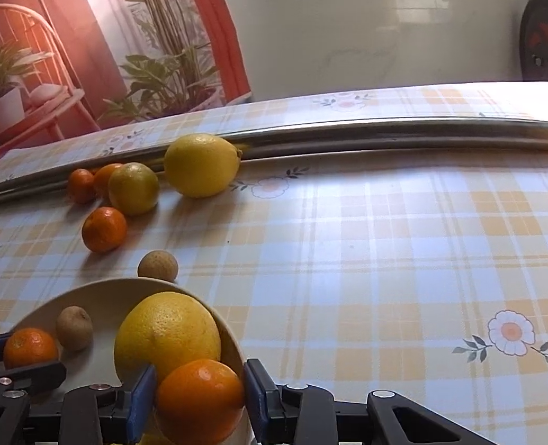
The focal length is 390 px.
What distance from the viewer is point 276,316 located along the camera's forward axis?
0.235m

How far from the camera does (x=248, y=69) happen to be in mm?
1355

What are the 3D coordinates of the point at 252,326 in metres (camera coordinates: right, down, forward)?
(-0.012, 0.062, 0.232)

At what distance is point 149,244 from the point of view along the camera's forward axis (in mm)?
310

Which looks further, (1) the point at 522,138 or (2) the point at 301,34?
(2) the point at 301,34

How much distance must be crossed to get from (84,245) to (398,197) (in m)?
0.272

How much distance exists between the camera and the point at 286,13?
124.1 cm

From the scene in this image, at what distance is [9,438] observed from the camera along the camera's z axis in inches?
2.15

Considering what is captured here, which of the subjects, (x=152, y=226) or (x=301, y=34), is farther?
(x=301, y=34)

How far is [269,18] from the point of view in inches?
49.39

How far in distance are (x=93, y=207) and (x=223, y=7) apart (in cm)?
94.4

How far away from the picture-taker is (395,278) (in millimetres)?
240

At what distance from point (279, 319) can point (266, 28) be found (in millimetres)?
1283

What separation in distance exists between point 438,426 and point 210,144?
278 millimetres

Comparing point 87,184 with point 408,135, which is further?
point 87,184

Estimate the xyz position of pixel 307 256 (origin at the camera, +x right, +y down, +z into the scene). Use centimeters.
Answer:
(2.3, 2.3, 26.8)

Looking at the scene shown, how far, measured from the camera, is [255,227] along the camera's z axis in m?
0.300
